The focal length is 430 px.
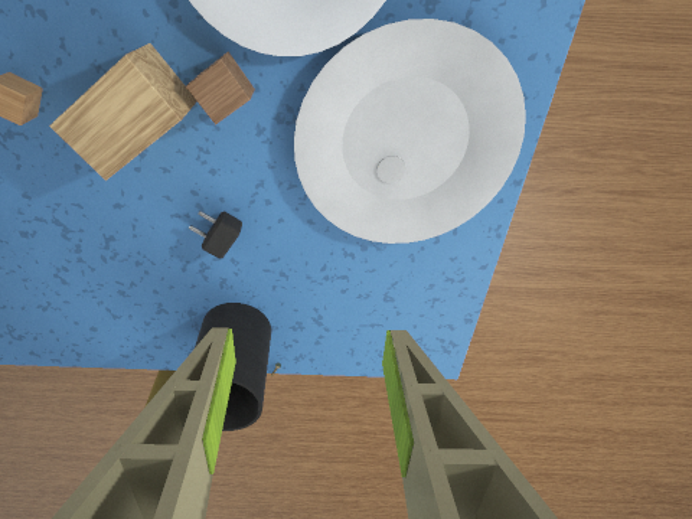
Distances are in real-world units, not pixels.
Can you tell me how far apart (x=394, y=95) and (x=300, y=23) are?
0.298 ft

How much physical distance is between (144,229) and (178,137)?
10.4cm

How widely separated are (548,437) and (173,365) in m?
1.84

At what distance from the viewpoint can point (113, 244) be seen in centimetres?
41.6

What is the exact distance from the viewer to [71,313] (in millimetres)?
463

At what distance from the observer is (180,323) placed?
1.575ft

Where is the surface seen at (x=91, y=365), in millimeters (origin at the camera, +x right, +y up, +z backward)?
(-315, -131, -510)

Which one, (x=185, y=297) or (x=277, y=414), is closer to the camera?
(x=185, y=297)

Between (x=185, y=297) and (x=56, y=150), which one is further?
(x=185, y=297)

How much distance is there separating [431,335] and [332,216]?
0.660 ft

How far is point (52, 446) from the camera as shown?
1.79 m

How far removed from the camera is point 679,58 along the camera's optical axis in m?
1.07

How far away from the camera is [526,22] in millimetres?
334

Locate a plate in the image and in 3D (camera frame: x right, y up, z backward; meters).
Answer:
(414, 117), at (0.055, 0.117, -0.363)

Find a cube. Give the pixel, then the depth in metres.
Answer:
[13, 98], 0.310 metres

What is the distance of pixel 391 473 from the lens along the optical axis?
201.2 centimetres

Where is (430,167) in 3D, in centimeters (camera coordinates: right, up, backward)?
(7.3, 8.0, -39.0)

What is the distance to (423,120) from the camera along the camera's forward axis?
0.36m

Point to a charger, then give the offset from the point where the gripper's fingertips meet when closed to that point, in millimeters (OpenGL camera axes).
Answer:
[219,234], offset (-105, 49, -260)

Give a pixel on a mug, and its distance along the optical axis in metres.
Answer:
[247, 359], 0.411 metres

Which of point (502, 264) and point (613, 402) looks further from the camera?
point (613, 402)

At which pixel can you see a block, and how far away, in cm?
[124,111], 29.5 cm
